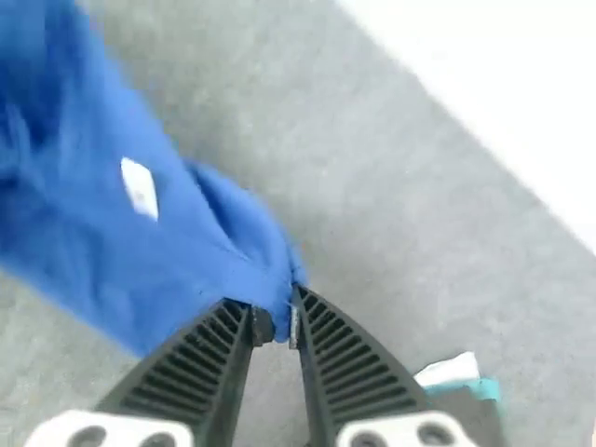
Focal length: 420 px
how far away is pixel 476,115 from the camera in this shot
Report lengths in cm. No need to be exact.
Answer: 45 centimeters
is the camera less than 20 centimeters away from pixel 396,120
Answer: No
What depth does the camera see pixel 504,346 at? Report lengths in cm. No need to be exact.
Answer: 41 centimeters
Which is the more faraway one, pixel 446,366 or pixel 422,53?
Answer: Pixel 422,53
Find the distance between pixel 501,27 and the camera. Report lengths in cm. No need to be exact.
Answer: 39 centimeters
what depth is pixel 396,332 at
Report lengths in cm. No need to be exact.
Answer: 37 centimeters
how far apart pixel 446,366 and pixel 476,115
Report lengths in cm. No need to be exact.
Answer: 26 centimeters
